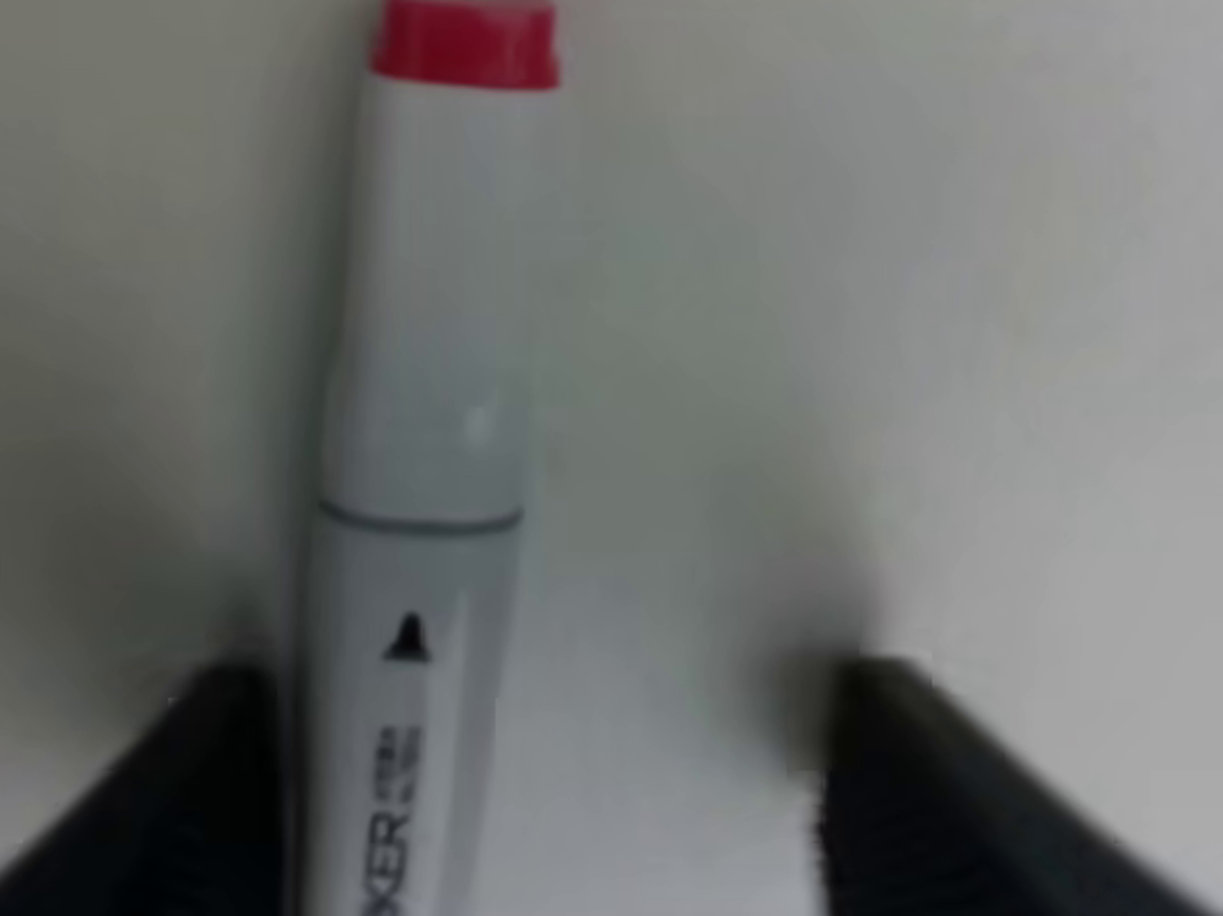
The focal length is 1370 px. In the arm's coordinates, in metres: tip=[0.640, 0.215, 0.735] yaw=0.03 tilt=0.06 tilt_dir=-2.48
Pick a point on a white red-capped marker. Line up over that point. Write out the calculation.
White red-capped marker: pixel (430, 396)
Where the gripper would land: (544, 715)
Offset right in the picture ≈ -0.008 m
Offset up in the picture ≈ 0.038 m
Picture right, in the arm's axes = (cos(yaw), sin(yaw)) = (cos(0.03), sin(0.03)) = (1.000, 0.030)
Picture up, in the arm's axes = (-sin(yaw), cos(yaw)) = (-0.030, 1.000)
Move = offset right · picture right + offset up · picture up = -0.008 · (1.000, 0.030) + 0.038 · (-0.030, 1.000) = (-0.009, 0.038) m
New position = tip + move = (0.640, 0.215) + (-0.009, 0.038) = (0.631, 0.253) m
Length of the move = √((-0.009)² + 0.038²) = 0.039 m
Lined up to begin with (within 0.02 m)? 0.039 ≥ 0.02, so no
